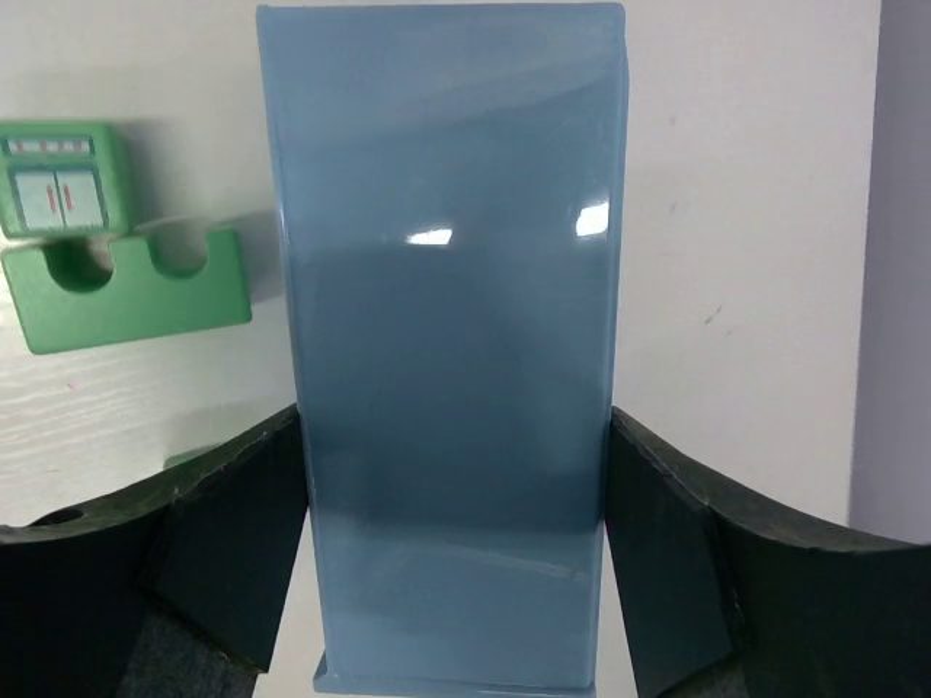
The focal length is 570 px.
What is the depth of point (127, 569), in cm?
6.9
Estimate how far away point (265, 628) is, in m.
0.11
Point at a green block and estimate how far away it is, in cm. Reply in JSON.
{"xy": [73, 304], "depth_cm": 16.0}
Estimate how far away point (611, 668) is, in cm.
33.3
